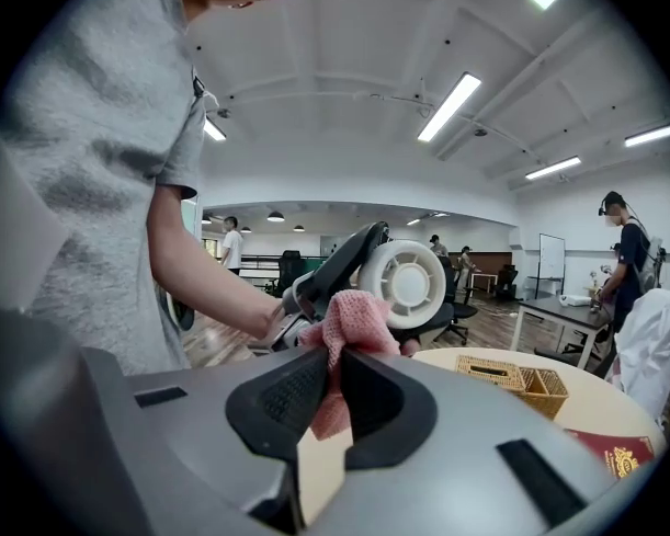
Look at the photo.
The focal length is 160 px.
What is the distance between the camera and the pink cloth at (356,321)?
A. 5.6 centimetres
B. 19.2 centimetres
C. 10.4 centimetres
C
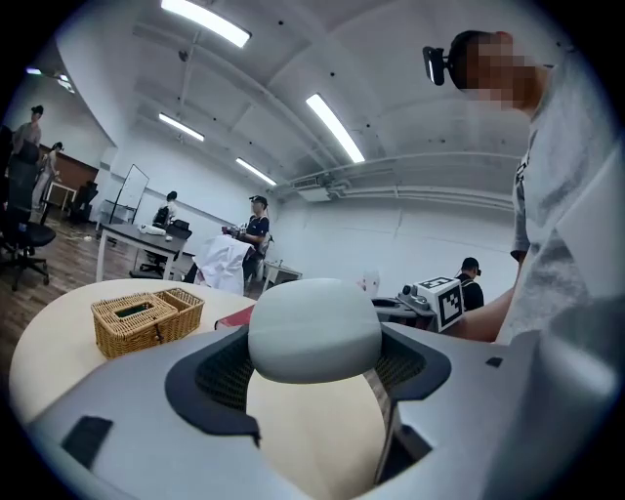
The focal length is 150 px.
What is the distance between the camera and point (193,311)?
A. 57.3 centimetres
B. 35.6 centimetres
B
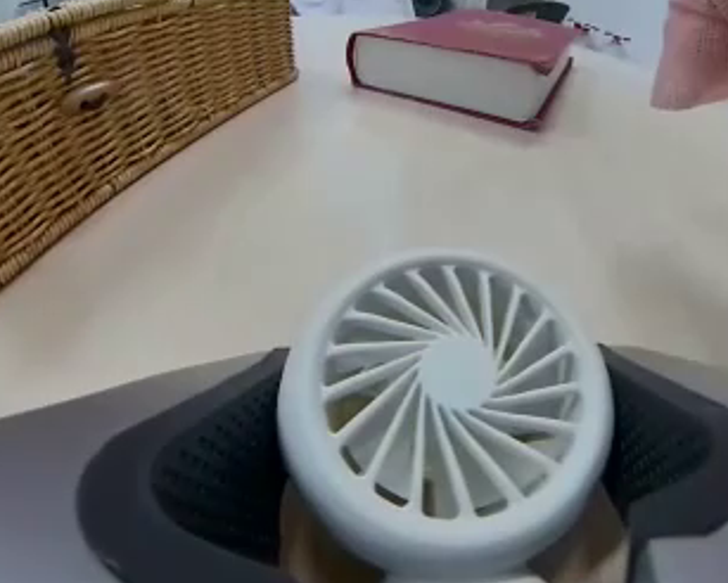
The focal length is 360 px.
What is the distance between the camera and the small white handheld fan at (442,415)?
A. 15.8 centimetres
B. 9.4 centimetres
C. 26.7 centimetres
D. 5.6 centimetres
B
